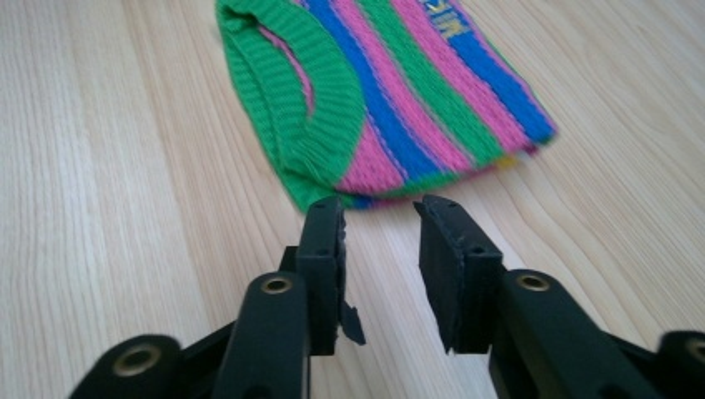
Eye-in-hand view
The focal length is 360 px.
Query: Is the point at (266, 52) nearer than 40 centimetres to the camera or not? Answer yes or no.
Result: yes
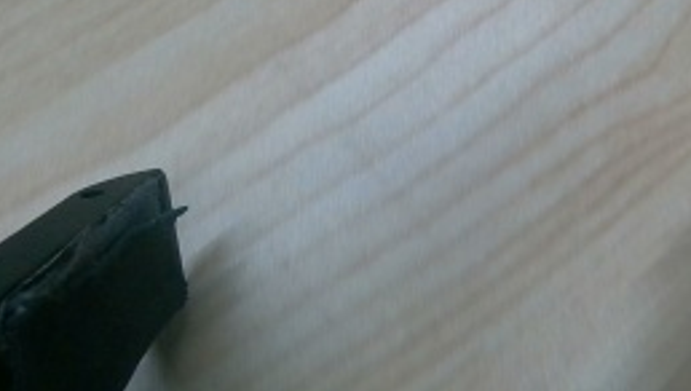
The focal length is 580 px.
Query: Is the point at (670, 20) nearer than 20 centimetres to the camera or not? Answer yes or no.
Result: yes
